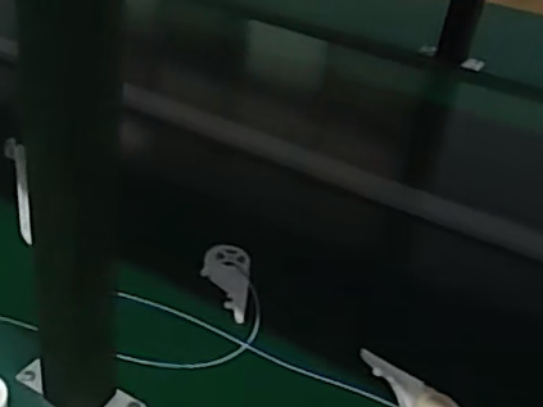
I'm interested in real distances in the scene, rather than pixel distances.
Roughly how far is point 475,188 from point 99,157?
1.763 meters

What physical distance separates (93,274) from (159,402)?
0.413 m

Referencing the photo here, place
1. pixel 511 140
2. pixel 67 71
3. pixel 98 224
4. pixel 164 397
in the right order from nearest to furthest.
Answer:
pixel 67 71 < pixel 98 224 < pixel 164 397 < pixel 511 140

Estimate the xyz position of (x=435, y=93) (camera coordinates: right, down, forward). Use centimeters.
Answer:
(27.6, -18.7, 129.1)

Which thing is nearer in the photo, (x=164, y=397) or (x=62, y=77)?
(x=62, y=77)

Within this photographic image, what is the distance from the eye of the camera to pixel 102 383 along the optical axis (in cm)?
52.7

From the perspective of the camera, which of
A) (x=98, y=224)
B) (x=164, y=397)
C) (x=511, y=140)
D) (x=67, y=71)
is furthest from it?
(x=511, y=140)

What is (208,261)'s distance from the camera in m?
0.703

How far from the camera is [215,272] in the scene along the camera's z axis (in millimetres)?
696

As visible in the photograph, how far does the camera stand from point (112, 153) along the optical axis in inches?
16.87

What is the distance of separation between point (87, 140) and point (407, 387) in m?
0.334

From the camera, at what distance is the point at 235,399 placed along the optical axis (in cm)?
85.3

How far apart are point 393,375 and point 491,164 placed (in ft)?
4.938

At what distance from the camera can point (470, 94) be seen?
188.5cm

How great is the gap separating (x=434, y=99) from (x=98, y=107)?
0.977 m

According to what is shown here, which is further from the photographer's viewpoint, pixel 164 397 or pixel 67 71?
pixel 164 397

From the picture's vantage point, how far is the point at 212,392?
0.840 m

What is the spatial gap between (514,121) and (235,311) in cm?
141.0

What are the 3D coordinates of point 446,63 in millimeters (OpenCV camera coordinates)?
(284, -229, 1253)

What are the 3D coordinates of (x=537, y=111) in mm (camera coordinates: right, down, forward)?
(646, -225, 1890)

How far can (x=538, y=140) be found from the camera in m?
1.924

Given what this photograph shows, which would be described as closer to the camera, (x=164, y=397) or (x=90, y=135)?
(x=90, y=135)

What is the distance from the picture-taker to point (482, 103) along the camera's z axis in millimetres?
1865
